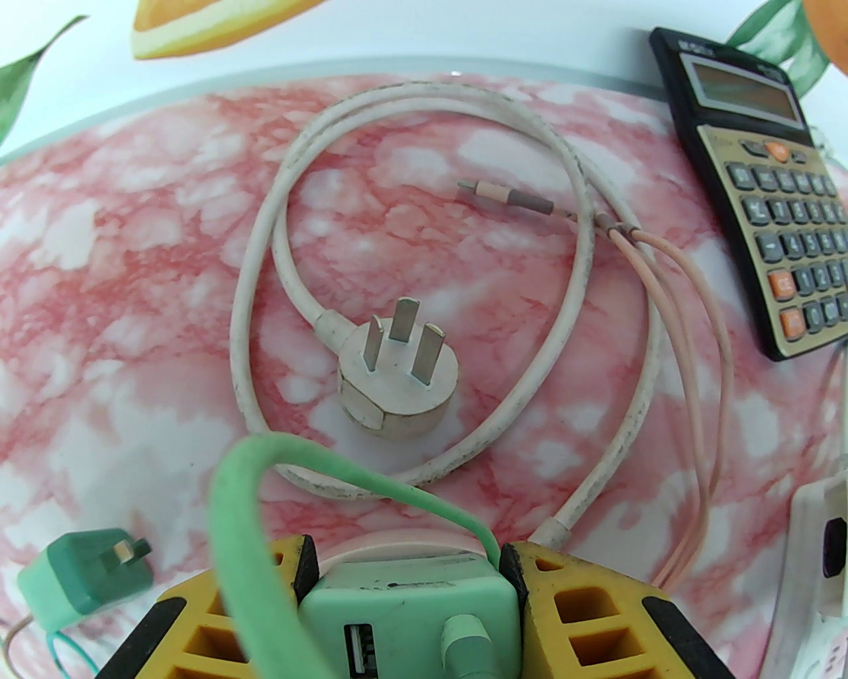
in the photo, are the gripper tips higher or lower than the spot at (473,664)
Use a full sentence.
In the photo, the gripper tips appear higher than the spot at (473,664).

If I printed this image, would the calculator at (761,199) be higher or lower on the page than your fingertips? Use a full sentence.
In the image, the calculator at (761,199) appears higher than the fingertips.

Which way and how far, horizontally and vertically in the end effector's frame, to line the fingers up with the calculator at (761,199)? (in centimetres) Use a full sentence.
The alignment correction needed for the calculator at (761,199) in the tool frame is 18.2 cm right and 7.3 cm up.

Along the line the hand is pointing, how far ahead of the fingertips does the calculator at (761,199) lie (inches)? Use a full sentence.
Ignoring sideways offset, the calculator at (761,199) is ahead of the fingertips along the tool axis by 4.0 in.

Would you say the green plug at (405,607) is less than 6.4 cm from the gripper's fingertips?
yes

